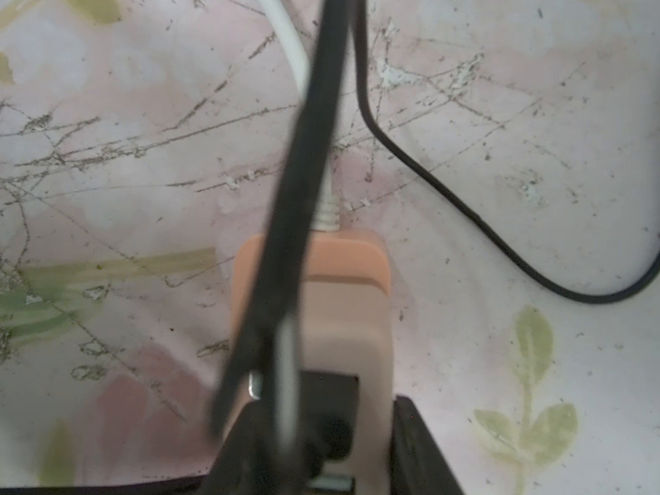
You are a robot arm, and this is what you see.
[request] From the end effector's own viewpoint, up or down to point at the beige plug?
[reply] Up
